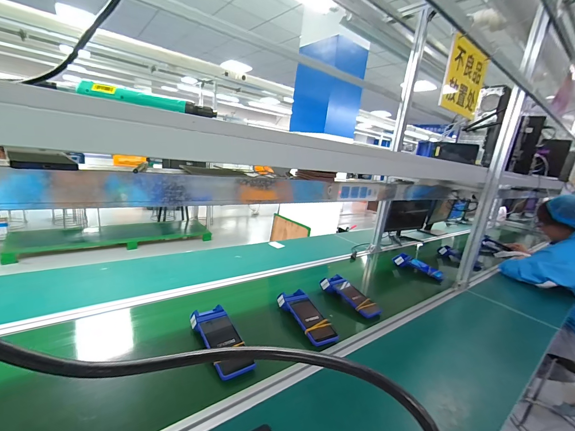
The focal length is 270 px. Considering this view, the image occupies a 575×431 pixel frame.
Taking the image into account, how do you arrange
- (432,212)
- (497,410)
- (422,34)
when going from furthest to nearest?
1. (432,212)
2. (422,34)
3. (497,410)

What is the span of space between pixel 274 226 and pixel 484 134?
2.118 meters

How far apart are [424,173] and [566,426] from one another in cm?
155.1

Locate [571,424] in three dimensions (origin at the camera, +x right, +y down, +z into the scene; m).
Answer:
(1.488, 1.100, 1.401)

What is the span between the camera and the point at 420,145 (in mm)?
1119

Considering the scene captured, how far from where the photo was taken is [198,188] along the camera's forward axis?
0.558m

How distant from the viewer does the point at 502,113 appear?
1.045 metres

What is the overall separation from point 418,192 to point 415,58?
59.9cm

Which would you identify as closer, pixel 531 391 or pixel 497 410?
pixel 497 410

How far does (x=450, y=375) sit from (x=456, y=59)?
0.756 m

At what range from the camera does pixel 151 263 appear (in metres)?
1.004

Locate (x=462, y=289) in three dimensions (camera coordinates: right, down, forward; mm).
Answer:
(725, 308, 1118)

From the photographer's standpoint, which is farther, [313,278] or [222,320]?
[313,278]

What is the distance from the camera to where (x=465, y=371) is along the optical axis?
2.313 feet

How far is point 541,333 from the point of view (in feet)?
2.947

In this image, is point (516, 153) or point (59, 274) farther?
point (516, 153)

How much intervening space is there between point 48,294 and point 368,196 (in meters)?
1.046

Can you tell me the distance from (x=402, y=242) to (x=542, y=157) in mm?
875

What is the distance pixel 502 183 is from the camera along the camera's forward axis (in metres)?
1.803

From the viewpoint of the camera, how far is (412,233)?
2046 millimetres

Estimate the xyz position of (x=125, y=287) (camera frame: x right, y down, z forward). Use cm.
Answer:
(-56.3, 25.2, 94.3)

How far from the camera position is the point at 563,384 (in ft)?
4.718

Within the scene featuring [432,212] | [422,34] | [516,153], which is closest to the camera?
[422,34]
